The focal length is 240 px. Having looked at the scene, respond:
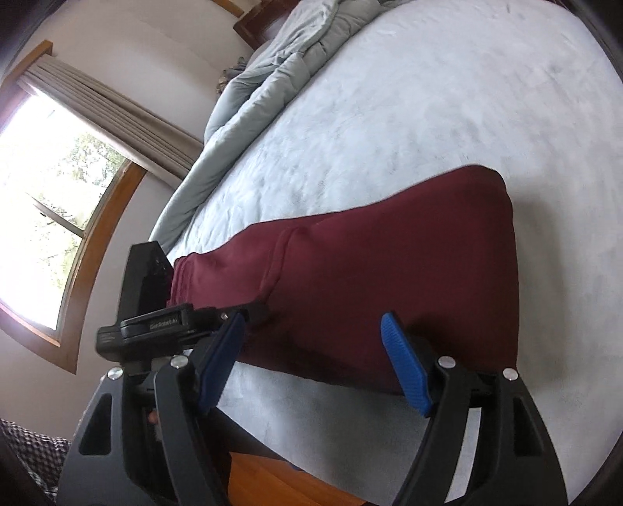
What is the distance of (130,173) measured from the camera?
3.473ft

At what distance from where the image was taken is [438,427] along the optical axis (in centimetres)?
4.8

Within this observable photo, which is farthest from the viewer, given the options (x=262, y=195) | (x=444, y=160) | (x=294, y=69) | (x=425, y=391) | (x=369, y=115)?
(x=294, y=69)

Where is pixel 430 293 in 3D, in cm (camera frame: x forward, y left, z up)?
(16.1, -8.6, -2.6)

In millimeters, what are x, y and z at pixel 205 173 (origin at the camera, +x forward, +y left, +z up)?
(734, 368, 293)

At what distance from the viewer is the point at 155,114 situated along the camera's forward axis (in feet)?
3.494

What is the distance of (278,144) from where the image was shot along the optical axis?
576 millimetres

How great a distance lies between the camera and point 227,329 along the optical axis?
98mm

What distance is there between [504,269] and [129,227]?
4.985 ft

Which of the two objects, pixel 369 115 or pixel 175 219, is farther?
pixel 175 219

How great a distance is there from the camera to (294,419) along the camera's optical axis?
0.208 meters

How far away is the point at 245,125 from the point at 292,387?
78.1 centimetres

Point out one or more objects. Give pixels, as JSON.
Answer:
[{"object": "pants", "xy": [390, 279]}]

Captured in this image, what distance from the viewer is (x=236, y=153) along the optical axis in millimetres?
748

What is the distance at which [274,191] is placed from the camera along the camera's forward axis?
0.455 metres

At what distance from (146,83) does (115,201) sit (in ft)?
3.048

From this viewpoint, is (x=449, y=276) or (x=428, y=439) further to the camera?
(x=449, y=276)

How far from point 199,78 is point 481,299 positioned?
204.0 cm
